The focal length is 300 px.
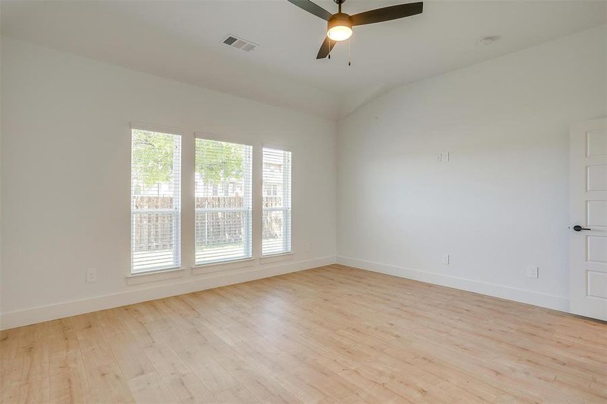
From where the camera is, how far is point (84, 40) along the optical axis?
3221mm

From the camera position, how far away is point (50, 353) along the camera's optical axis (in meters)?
2.52

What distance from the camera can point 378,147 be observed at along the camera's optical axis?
5.46 meters

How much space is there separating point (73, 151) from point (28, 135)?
1.28 ft

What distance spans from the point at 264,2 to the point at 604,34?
367 cm

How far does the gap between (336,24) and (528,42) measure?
2653mm

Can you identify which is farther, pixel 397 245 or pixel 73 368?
pixel 397 245

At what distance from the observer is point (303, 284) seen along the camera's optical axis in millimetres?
4652

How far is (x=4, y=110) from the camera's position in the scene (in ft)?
9.81

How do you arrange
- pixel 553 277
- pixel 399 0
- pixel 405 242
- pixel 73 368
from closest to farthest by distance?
pixel 73 368 < pixel 399 0 < pixel 553 277 < pixel 405 242

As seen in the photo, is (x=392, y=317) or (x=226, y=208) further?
(x=226, y=208)

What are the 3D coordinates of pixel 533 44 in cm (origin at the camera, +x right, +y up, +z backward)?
(280, 192, -369)

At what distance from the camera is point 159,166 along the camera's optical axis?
397 centimetres

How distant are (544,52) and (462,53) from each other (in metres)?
0.90

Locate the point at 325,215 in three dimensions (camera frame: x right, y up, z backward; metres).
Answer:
(0.43, -0.26, -6.02)

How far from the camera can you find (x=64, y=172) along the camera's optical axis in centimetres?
331

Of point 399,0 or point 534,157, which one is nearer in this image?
point 399,0

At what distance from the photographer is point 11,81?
119 inches

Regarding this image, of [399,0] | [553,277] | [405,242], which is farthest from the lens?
[405,242]

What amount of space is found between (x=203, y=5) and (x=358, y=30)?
64.8 inches

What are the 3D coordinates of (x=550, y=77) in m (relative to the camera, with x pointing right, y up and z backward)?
(2.97, 1.51, -3.65)

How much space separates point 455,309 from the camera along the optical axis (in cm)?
358

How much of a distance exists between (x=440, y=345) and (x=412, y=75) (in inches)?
148
